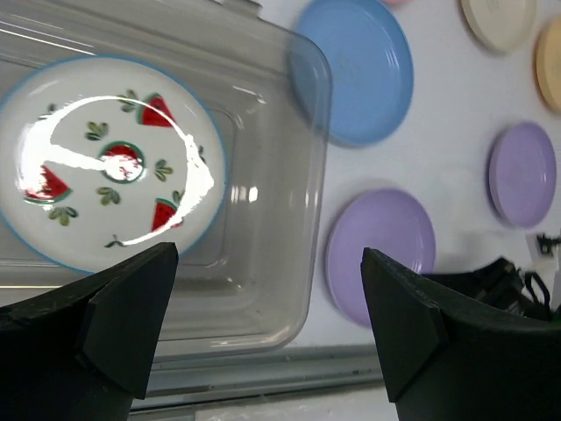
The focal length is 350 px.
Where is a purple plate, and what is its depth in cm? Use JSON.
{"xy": [522, 166], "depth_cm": 65.9}
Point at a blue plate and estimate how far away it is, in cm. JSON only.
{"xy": [359, 35], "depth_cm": 46.6}
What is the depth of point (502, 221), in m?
0.64
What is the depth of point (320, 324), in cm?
46.4
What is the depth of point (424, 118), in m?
0.54
